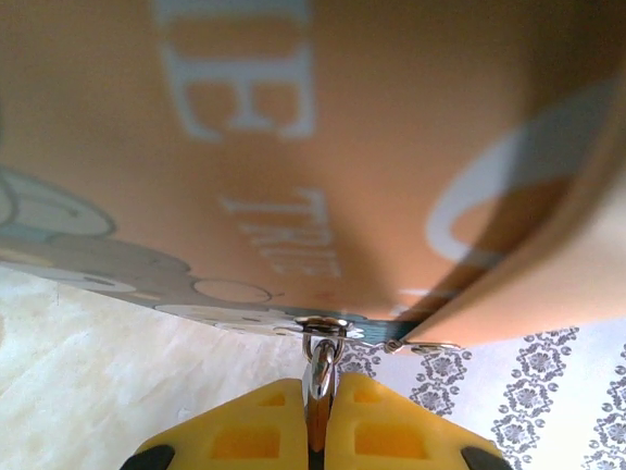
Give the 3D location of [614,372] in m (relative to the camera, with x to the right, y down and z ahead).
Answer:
(0.459, 0.209, 0.640)

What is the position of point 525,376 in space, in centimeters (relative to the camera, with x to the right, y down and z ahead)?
(33.4, 22.3, 66.3)

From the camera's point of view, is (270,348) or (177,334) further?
(270,348)

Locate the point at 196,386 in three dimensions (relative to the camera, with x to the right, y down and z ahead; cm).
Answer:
(-6.6, 8.6, 24.0)

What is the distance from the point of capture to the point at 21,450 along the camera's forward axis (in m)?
0.122

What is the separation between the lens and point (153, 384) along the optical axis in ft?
0.619

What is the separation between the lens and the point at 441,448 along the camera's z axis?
62 mm

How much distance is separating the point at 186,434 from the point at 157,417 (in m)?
0.157

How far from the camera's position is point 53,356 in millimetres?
123

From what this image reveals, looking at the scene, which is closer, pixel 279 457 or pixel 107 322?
pixel 279 457

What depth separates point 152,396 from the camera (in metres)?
0.191

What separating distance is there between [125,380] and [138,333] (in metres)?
0.020

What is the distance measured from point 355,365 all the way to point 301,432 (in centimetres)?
67.6

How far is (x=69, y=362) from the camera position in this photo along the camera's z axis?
13.0cm

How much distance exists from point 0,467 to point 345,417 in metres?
0.108

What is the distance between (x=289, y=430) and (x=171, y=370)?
5.96 inches

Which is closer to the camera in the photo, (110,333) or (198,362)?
(110,333)

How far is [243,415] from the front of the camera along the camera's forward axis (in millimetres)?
73

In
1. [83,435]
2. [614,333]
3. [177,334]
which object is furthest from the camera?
[614,333]

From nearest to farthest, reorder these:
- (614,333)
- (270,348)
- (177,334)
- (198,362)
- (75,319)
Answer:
1. (75,319)
2. (177,334)
3. (198,362)
4. (270,348)
5. (614,333)

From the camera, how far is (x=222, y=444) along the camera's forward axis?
0.222ft

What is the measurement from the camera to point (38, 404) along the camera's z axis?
0.402ft

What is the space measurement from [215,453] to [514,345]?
0.705 m
